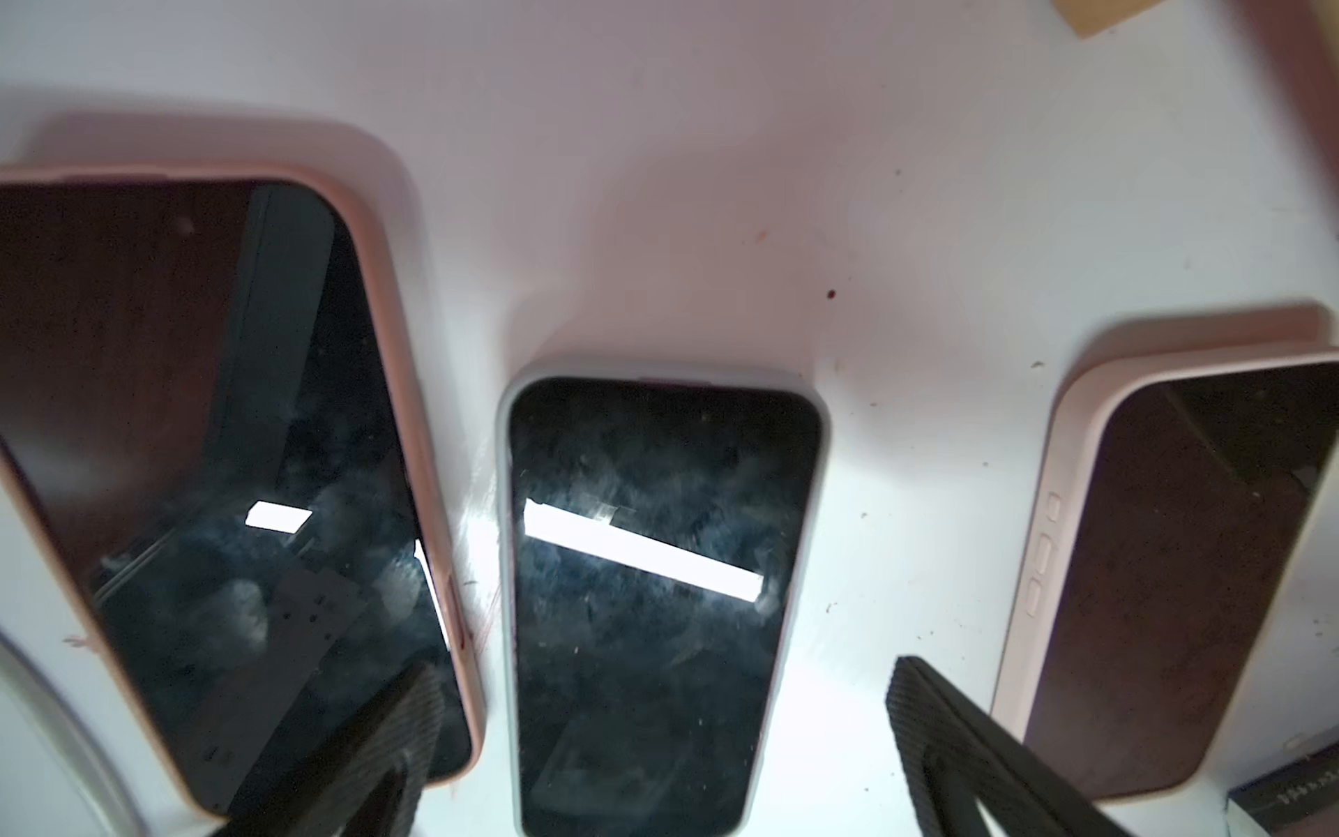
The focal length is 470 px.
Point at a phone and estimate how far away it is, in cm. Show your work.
Location: (657, 475)
Edge pixels: (508, 601), (788, 601)
Size in the image = 788 - 508 = 280 px
Physical size ~ 7.6 cm
Distance from the camera = focal length * physical size / size in the image = 470 * 7.6 / 280 = 12.8 cm
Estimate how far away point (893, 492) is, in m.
0.133
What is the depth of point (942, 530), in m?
0.138
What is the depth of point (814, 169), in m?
0.103
